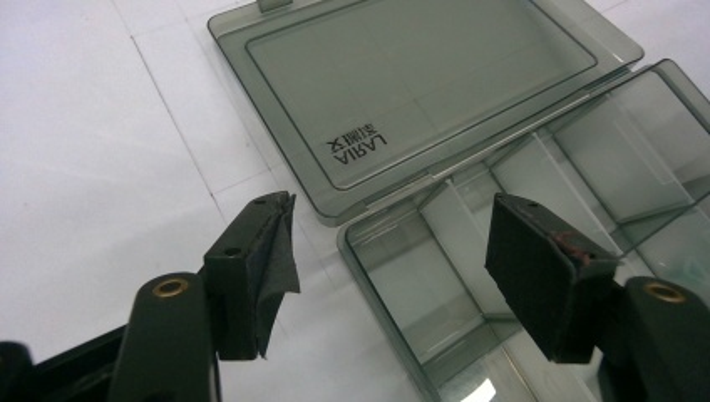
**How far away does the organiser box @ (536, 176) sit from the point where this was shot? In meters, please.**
0.169 m

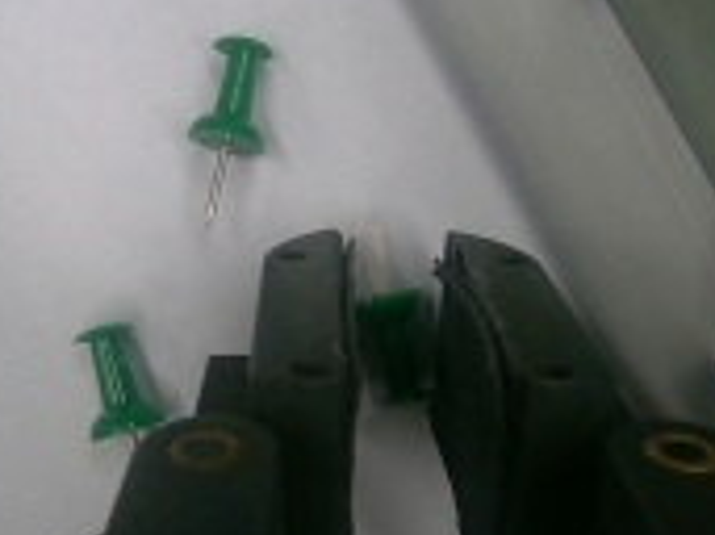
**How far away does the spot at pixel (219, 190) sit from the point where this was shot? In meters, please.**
0.109 m

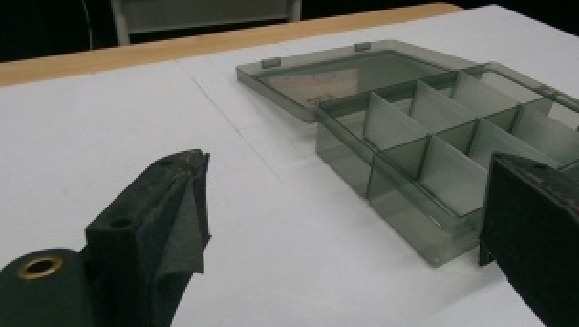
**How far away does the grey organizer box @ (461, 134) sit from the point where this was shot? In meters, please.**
0.285 m

